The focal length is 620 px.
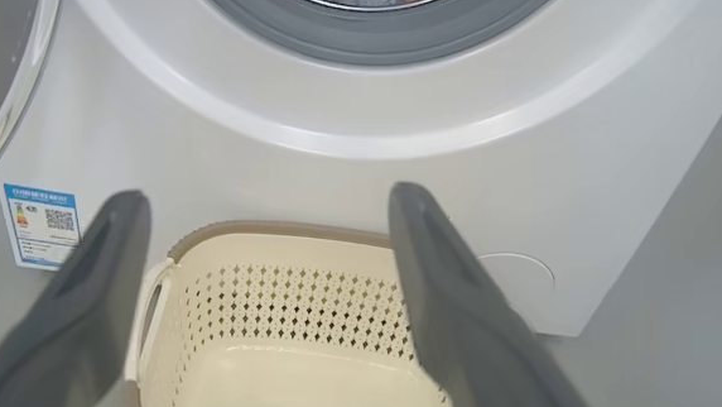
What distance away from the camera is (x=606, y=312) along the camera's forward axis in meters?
0.747

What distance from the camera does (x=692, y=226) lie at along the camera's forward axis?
89.9cm

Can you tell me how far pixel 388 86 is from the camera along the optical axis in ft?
1.597

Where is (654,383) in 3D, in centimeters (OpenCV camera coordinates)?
(29.0, 17.6, 68.8)

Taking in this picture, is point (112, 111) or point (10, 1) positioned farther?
point (112, 111)

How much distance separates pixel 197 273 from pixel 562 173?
1.042ft

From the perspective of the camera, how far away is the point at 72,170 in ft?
1.692

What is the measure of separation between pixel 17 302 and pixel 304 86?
14.73 inches

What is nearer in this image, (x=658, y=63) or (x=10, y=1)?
(x=10, y=1)

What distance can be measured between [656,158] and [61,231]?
0.525 m

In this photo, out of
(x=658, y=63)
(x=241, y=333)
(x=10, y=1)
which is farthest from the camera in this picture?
(x=241, y=333)

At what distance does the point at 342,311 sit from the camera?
24.01 inches

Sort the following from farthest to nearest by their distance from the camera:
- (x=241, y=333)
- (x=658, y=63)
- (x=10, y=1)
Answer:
(x=241, y=333) → (x=658, y=63) → (x=10, y=1)

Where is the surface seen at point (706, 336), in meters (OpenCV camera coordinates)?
(0.375, 0.142, 0.750)

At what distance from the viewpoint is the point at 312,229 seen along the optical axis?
559mm

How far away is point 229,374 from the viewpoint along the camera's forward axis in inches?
23.62

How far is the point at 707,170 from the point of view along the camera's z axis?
1.008 m

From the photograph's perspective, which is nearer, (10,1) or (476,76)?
(10,1)

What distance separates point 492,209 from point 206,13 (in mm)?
292

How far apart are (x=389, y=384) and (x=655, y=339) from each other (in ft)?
1.012

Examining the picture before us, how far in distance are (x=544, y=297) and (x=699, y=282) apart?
0.295 m

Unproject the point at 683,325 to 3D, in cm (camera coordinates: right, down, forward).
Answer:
(35.4, 13.1, 75.5)

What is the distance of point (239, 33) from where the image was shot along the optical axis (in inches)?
17.73
